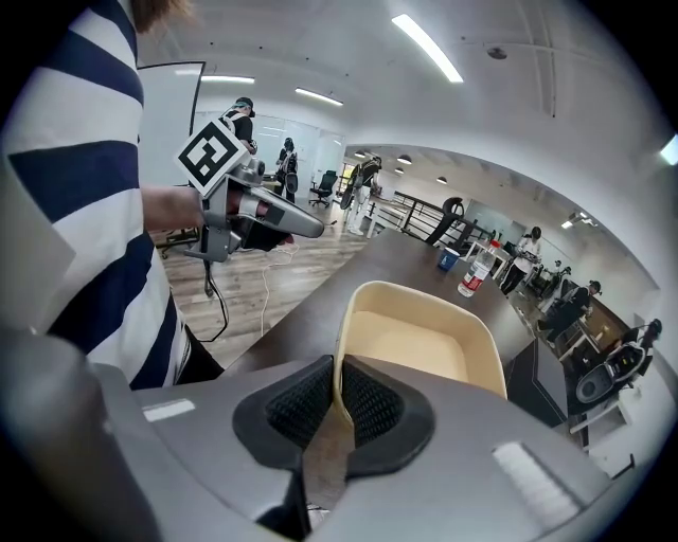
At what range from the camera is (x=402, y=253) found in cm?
70.6

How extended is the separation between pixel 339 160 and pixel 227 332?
5.768m

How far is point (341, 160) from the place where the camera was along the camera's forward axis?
478.1 cm

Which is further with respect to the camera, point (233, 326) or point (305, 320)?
point (233, 326)

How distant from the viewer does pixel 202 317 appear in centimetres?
98.7

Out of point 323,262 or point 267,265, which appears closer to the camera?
point 267,265

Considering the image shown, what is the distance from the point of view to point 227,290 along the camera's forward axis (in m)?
1.272

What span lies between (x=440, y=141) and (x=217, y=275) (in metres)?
4.278

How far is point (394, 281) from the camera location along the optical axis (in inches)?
18.94

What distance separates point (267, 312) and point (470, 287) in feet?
4.345

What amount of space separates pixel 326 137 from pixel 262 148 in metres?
2.034

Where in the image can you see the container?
(425,339)

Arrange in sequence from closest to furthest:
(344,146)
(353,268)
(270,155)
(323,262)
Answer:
1. (353,268)
2. (323,262)
3. (270,155)
4. (344,146)

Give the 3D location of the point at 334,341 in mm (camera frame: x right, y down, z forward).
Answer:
(-7, 118, 266)

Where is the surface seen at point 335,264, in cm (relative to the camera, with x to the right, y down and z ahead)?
(-4.1, -12.7, 209.8)

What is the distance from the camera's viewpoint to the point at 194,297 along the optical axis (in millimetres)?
1076

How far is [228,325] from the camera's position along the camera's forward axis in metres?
1.027

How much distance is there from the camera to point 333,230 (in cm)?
317.0
